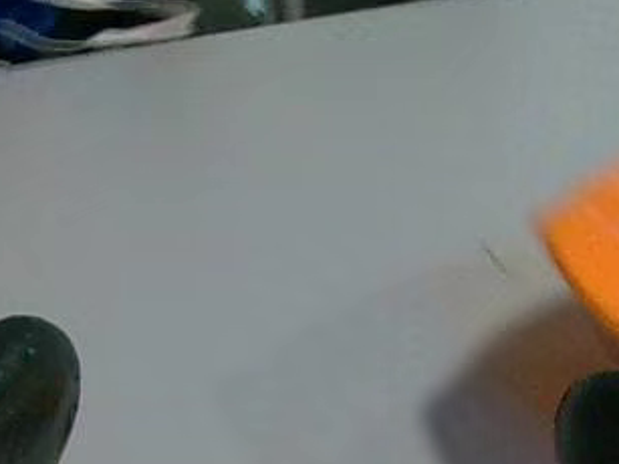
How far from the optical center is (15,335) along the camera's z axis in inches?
3.61

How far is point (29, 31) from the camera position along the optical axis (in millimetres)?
704

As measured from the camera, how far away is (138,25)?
0.749m

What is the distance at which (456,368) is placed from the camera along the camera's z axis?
0.862ft

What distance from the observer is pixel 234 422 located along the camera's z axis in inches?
9.88

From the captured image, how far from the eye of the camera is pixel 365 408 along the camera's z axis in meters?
0.251
